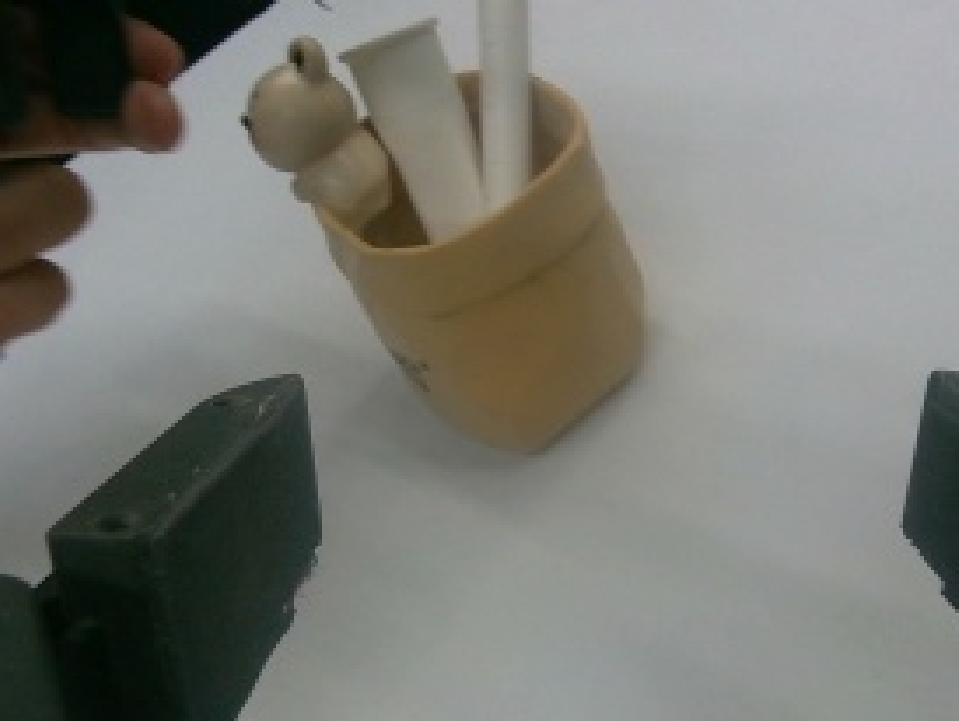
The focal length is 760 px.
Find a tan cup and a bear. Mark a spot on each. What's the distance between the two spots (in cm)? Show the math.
Tan cup: at (505, 306), depth ≈ 17.6 cm
Bear: at (309, 138), depth ≈ 17.9 cm
Offset in the image plane ≈ 6.1 cm
Depth offset = 17.9 − 17.6 = 0.3 cm
Total distance = √(offset in the image plane² + depth offset²) = √(6.1² + 0.3²) = 6.1 cm
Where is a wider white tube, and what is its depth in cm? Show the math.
Pixel: (404, 75)
Edges: (389, 148), (465, 111)
Size in the image = √((465 − 389)² + (148 − 111)²) = 85 px
True size ≈ 2.1 cm
Distance from the camera = focal length × true size ÷ size in the image = 760 × 2.1 ÷ 85 = 18.8 cm
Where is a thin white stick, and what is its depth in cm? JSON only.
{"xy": [505, 96], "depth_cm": 18.5}
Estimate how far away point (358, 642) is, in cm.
19.5
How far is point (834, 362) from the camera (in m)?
0.206
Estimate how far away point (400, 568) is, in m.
0.205
